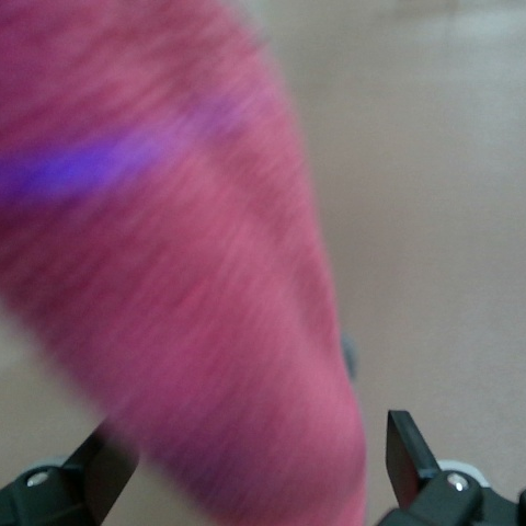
[INFO] the pink cloth near (127, 199) depth (metres): 0.10
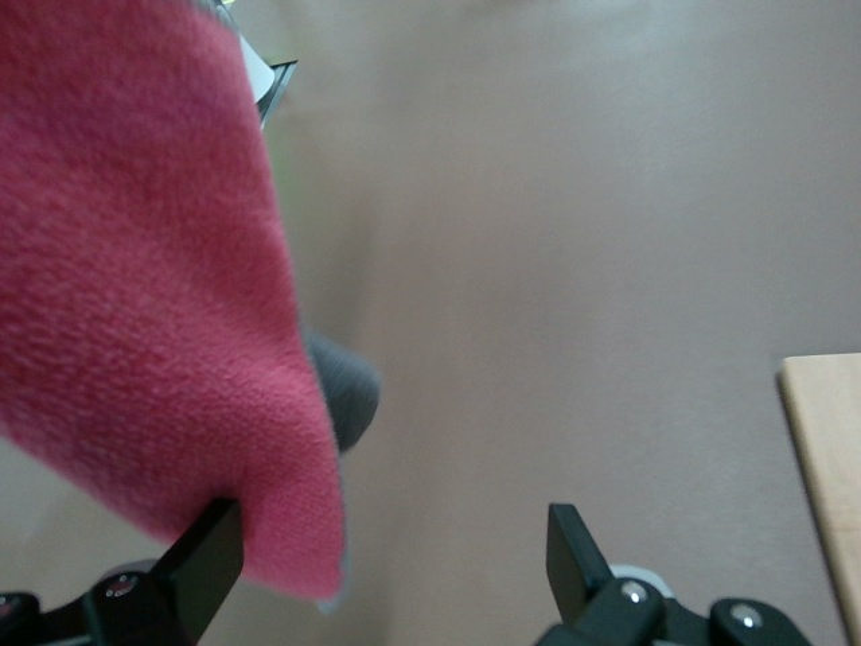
[INFO] the pink cloth near (159, 382) depth (metres): 0.12
